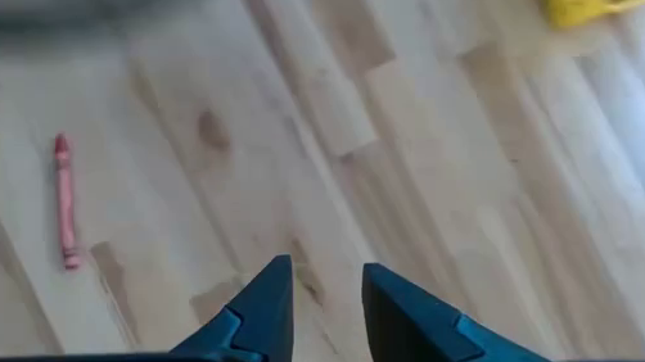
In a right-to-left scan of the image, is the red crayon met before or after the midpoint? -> after
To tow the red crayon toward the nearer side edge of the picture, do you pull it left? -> yes
